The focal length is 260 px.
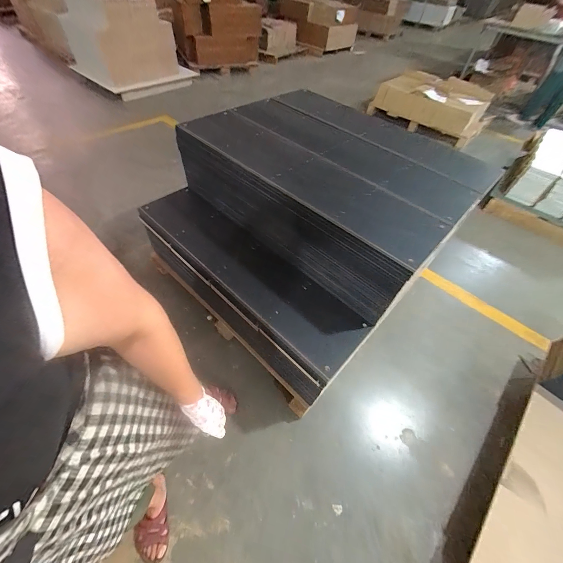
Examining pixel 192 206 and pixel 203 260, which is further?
pixel 192 206

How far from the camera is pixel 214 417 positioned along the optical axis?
0.502m

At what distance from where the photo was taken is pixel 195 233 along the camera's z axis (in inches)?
47.19

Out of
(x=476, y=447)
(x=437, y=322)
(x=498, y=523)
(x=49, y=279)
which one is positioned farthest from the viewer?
(x=437, y=322)

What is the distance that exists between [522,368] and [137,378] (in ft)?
5.565

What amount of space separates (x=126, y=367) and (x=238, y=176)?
84.4 centimetres

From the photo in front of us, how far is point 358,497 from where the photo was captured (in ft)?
3.164

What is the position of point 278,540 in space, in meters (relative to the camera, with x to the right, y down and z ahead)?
(-0.010, 0.863, 0.882)

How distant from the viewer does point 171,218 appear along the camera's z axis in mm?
1245

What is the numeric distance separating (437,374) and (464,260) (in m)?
0.848

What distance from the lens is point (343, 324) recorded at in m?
0.935

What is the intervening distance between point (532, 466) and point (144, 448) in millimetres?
1282

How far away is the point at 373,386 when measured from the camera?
122.7cm

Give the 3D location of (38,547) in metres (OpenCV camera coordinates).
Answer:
(-0.254, 0.278, 0.277)

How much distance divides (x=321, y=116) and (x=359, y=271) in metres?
0.864

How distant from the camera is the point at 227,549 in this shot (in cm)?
86.8

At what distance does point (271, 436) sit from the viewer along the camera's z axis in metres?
1.084

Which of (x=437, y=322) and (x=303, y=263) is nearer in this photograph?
(x=303, y=263)

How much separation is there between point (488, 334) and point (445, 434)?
613mm

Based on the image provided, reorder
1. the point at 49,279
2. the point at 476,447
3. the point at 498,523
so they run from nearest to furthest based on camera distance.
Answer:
the point at 49,279 → the point at 498,523 → the point at 476,447

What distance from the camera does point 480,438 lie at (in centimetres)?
110.8

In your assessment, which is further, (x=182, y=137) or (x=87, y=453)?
(x=182, y=137)

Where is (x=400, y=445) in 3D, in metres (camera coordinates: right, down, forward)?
(0.490, 0.676, 1.089)
